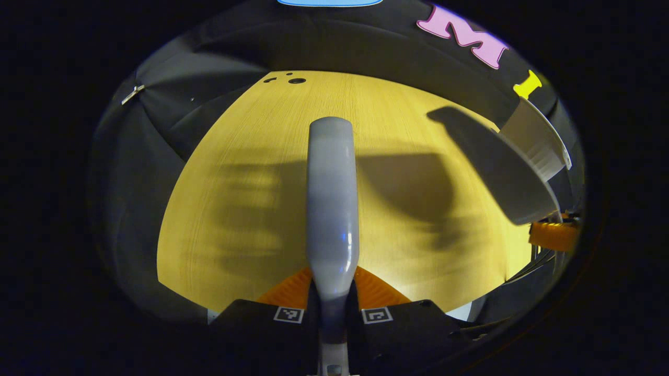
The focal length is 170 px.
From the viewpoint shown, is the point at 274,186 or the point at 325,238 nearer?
the point at 325,238

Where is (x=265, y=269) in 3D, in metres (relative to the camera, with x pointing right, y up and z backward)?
(-0.081, -0.107, -0.168)

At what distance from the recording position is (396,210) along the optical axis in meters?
0.22

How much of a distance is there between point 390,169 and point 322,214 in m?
0.19

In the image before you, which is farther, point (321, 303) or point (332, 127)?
point (332, 127)

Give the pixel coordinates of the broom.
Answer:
[496, 167]

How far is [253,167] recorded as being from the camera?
9.18 inches

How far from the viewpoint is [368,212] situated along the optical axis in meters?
0.21

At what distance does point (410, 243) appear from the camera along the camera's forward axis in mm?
196

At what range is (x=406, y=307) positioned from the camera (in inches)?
2.23

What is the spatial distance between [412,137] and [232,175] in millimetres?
334

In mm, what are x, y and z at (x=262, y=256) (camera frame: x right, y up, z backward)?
(-87, -90, -175)

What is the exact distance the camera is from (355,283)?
92 mm

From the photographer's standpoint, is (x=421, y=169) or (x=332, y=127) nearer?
(x=332, y=127)

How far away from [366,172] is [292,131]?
0.15 metres

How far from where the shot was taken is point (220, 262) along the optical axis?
0.533 feet

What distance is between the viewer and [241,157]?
0.787 ft

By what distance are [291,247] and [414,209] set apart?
0.578 feet
